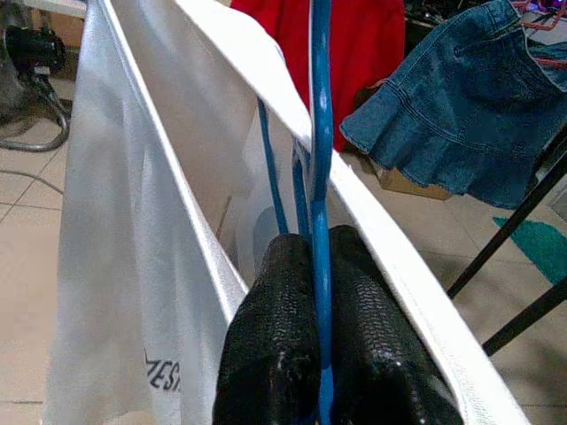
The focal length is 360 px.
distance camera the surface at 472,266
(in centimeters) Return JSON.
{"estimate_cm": 76.3}
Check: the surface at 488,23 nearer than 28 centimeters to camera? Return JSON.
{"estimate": false}
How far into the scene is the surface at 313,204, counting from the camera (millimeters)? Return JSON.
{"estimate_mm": 79}
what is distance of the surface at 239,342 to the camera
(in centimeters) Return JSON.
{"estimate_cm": 6.0}
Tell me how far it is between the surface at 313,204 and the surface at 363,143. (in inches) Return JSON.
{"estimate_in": 23.7}
